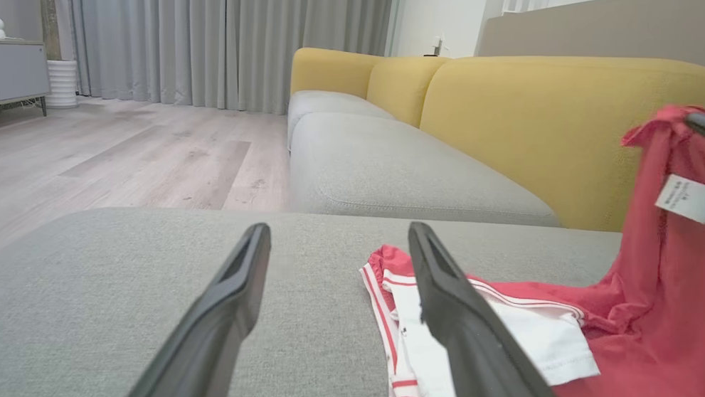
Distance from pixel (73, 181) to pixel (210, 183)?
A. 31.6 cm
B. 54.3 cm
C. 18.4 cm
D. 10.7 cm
B. 54.3 cm
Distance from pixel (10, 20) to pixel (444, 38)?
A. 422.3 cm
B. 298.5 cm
B. 298.5 cm
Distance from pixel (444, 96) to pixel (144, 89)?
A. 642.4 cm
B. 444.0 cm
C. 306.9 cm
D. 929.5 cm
C. 306.9 cm
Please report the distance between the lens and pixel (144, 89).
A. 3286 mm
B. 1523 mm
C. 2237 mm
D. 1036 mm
A. 3286 mm
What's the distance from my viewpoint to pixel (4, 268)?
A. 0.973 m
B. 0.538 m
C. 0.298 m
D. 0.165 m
C. 0.298 m
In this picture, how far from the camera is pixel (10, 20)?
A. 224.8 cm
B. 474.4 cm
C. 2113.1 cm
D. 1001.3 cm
A. 224.8 cm
